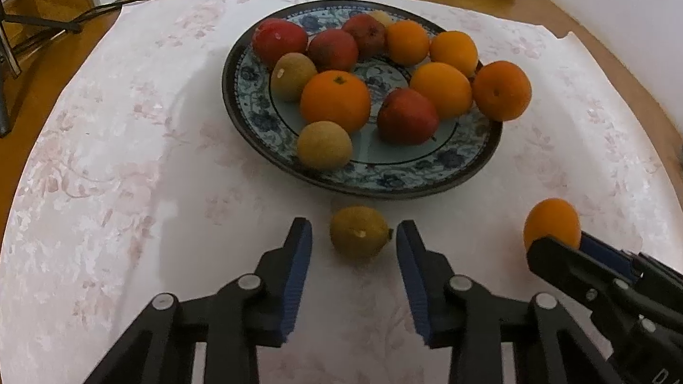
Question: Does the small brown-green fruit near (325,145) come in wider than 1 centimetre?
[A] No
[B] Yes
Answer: B

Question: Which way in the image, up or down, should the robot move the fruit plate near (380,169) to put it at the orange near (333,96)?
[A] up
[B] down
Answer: A

